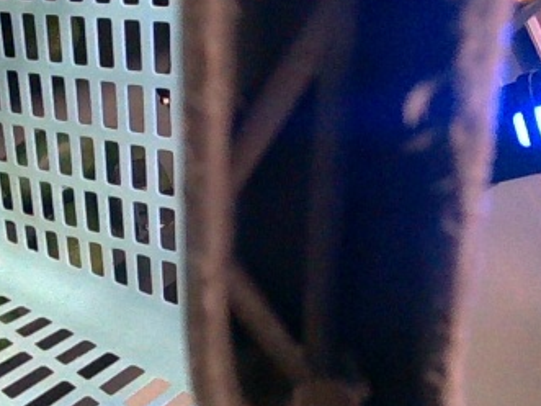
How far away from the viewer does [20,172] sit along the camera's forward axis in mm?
321

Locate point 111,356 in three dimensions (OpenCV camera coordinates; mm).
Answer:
(-71, 68, 286)

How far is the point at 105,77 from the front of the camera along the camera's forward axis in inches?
10.93

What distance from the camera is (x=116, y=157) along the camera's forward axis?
0.950 feet

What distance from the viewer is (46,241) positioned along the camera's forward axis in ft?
1.064

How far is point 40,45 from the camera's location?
0.949ft

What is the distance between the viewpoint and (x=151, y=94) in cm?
26.9

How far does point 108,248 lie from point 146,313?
0.118 ft

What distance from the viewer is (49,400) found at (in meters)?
0.264

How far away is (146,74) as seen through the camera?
26.8cm

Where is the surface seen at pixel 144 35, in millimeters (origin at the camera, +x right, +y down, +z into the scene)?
(-51, -67, 262)

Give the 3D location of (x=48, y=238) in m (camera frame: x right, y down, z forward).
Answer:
(-0.112, 0.018, 0.323)

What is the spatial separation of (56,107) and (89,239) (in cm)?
6.4

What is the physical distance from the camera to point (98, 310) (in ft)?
0.996
